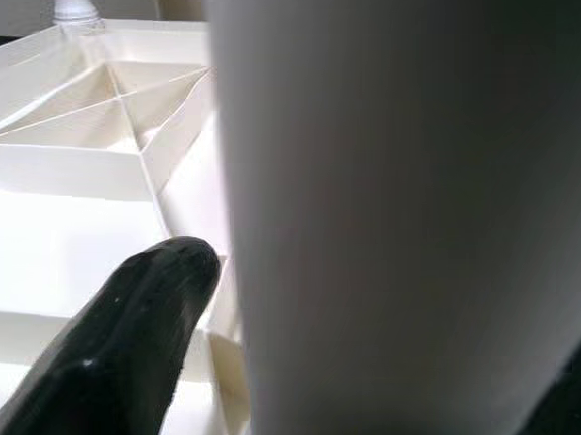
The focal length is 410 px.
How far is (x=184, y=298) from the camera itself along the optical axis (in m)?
0.077

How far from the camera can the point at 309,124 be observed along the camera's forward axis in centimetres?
5.0

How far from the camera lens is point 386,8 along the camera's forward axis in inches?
1.60

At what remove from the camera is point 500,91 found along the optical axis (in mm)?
42

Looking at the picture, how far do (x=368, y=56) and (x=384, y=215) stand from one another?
0.064 ft

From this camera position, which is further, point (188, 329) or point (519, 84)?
point (188, 329)

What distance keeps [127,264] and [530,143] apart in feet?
0.226

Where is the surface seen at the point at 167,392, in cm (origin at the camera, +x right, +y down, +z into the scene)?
(-2.1, 3.0, 7.0)

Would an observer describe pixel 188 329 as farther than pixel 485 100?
Yes

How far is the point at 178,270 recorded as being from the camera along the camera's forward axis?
7.8cm

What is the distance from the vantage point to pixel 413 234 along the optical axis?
0.172 feet

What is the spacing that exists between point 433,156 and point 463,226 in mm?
10

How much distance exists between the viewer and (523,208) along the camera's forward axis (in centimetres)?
4.9

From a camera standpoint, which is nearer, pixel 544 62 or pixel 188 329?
pixel 544 62

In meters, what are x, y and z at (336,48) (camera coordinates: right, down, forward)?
(0.005, -0.019, 0.044)

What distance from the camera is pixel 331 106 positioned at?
4.8 centimetres

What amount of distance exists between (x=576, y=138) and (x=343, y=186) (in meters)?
0.026

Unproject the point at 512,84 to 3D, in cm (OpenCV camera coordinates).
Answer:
(2.3, -1.4, 4.2)

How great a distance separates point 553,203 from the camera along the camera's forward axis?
0.159 ft
